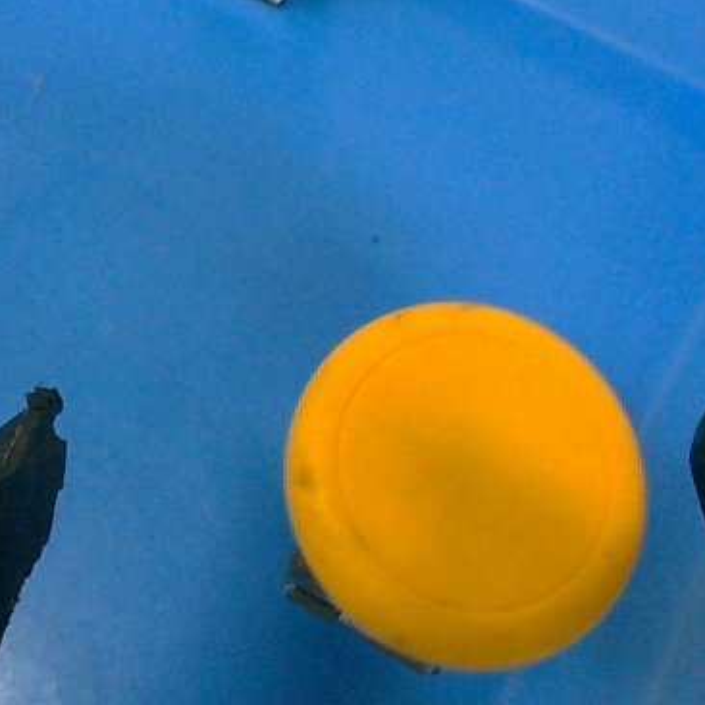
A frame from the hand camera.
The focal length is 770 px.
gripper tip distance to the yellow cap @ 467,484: 2.6cm
